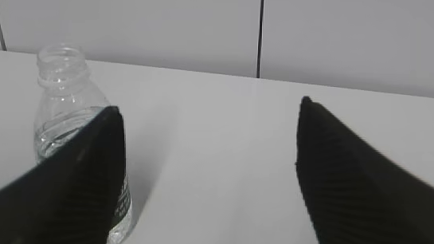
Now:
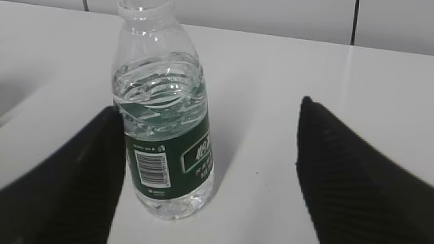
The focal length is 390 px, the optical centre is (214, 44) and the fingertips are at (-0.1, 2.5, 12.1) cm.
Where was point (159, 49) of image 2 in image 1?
[77, 107]
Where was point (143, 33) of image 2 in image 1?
[62, 99]
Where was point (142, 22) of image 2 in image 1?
[61, 90]
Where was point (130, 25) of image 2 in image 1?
[50, 93]
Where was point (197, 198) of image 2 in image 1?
[118, 233]
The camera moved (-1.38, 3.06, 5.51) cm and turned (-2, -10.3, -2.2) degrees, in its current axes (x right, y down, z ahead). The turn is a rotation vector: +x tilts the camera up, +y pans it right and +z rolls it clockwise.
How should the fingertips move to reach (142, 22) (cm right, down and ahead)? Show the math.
Match in image 1: (61, 90)
Lens distortion: small
With the camera's turn undone = (61, 90) rotated by (2, 10.3, 2.2) degrees = (136, 70)
Disparity in y = 70 - 22 = 48 px
Pixels from centre = 70 - 44 = 26 px
Depth = (focal length · move down - pixels from centre · move ahead) / disparity = (390 · 3.06 - 26 · 5.51) / 48 = (1193.4 - 143.26) / 48 = 1050.14 / 48 = 21.9 cm
Right of the camera = (x - centre x) · depth / focal length = (142 - 214) · 21.9 / 390 = -4.0 cm
Down from the camera = (y - centre y) · depth / focal length = (22 - 44) · 21.9 / 390 = -1.2 cm
From the fingertips = (right, down, depth) - fingertips = (-4.0, -1.2, 21.9) - (-0.1, 2.5, 12.1) = (-3.9, -3.7, 9.8) cm
Would the fingertips close on that exact spot? no
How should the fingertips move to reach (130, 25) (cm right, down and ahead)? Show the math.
Match in image 1: (50, 93)
Lens distortion: small
With the camera's turn undone = (50, 93) rotated by (2, 10.3, 2.2) degrees = (127, 72)
Disparity in y = 72 - 25 = 47 px
Pixels from centre = 72 - 44 = 28 px
Depth = (focal length · move down - pixels from centre · move ahead) / disparity = (390 · 3.06 - 28 · 5.51) / 47 = (1193.4 - 154.28) / 47 = 1039.12 / 47 = 22.1 cm
Right of the camera = (x - centre x) · depth / focal length = (130 - 214) · 22.1 / 390 = -4.8 cm
Down from the camera = (y - centre y) · depth / focal length = (25 - 44) · 22.1 / 390 = -1.1 cm
From the fingertips = (right, down, depth) - fingertips = (-4.8, -1.1, 22.1) - (-0.1, 2.5, 12.1) = (-4.7, -3.6, 10.0) cm
Would the fingertips close on that exact spot? no
